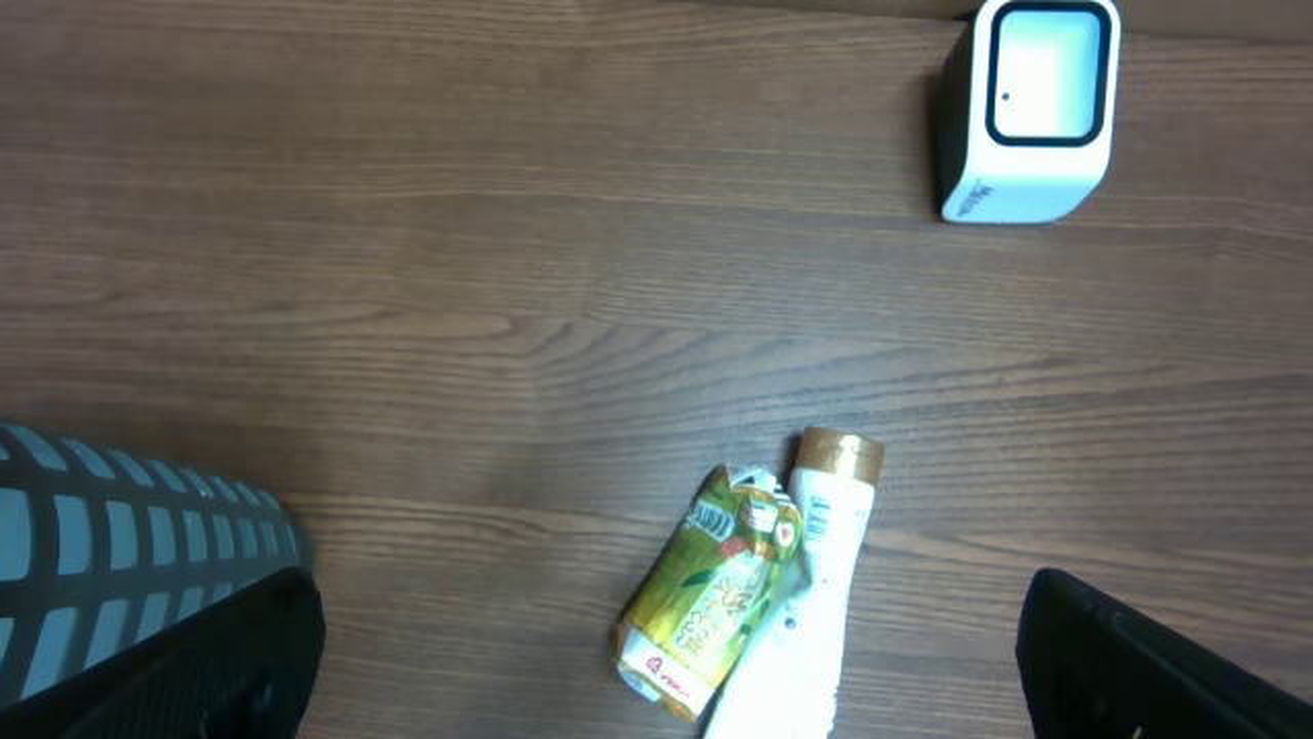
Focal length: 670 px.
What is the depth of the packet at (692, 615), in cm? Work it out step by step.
Physical size ~ 13.7 cm
Opposite edges: (644, 696), (775, 480)
Size in pixels = sqrt((775 - 644)**2 + (696 - 480)**2) = 253 px
Depth = focal length * physical size / size in pixels = 670 * 13.7 / 253 = 36.3 cm
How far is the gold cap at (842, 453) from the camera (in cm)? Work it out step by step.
Physical size ~ 4.7 cm
Opposite edges: (802, 444), (881, 463)
Size in pixels = sqrt((881 - 802)**2 + (463 - 444)**2) = 81 px
Depth = focal length * physical size / size in pixels = 670 * 4.7 / 81 = 38.9 cm
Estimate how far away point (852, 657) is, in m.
0.398
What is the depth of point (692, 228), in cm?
45.6
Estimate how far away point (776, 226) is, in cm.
45.7
